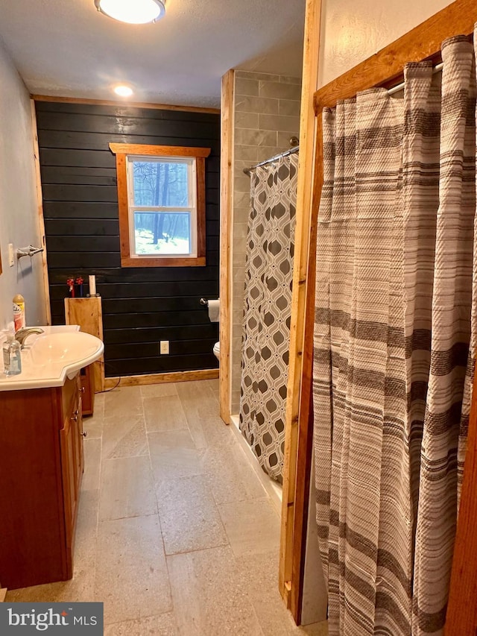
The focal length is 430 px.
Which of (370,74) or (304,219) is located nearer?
(370,74)

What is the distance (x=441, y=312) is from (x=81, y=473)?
2106 millimetres

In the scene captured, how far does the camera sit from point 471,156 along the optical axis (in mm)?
825

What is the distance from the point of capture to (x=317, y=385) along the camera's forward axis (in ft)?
4.27

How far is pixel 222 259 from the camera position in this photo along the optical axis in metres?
3.06

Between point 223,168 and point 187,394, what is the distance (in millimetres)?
1910

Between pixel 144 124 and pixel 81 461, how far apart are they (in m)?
2.65

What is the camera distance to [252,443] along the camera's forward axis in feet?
8.64

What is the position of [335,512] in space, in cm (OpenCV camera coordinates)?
(29, 59, 128)

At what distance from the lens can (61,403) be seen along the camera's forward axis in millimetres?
1652

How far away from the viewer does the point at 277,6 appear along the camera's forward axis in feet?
6.61

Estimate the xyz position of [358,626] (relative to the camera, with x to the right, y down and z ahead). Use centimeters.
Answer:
(34, 87, 119)

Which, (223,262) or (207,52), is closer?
(207,52)

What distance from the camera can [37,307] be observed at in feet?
10.4

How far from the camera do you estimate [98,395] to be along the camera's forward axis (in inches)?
144

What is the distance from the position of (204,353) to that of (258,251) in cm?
174

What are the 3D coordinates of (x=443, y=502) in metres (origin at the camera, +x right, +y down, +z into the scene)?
(0.43, 0.39, 0.90)

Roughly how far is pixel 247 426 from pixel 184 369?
1.40 metres

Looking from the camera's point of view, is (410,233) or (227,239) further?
(227,239)

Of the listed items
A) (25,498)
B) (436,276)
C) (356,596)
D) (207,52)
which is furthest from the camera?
(207,52)

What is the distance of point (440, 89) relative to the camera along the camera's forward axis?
0.89m

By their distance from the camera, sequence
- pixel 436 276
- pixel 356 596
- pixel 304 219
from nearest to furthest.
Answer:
pixel 436 276
pixel 356 596
pixel 304 219

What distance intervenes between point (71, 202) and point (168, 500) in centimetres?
245
